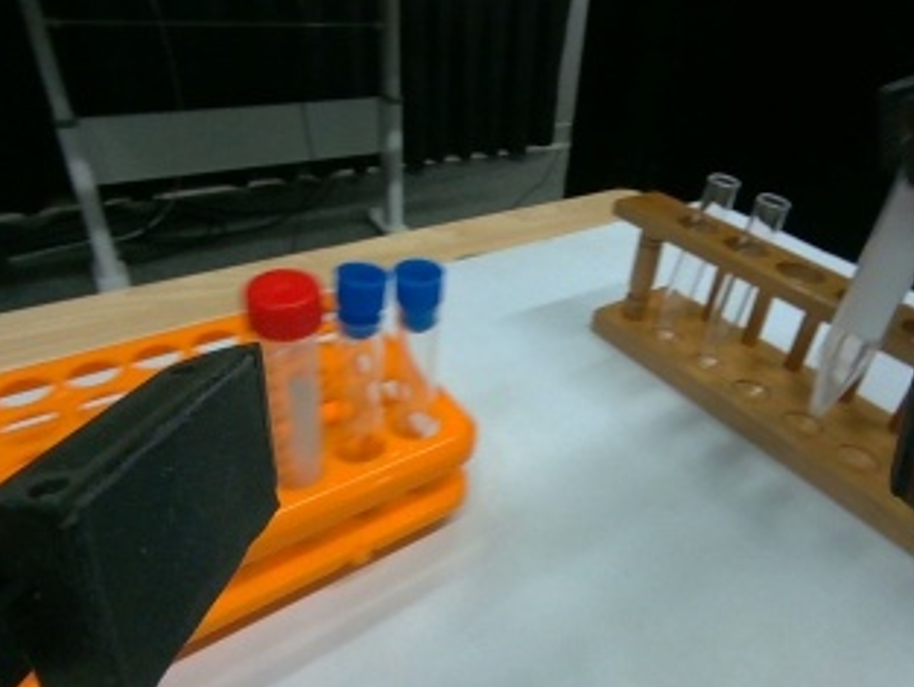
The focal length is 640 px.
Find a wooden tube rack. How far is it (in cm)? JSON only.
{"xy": [751, 390], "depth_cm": 33.3}
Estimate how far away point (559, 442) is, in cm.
30.6
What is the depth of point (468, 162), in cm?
250.8
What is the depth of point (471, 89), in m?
2.34
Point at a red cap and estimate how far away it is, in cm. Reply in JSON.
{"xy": [284, 290], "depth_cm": 16.8}
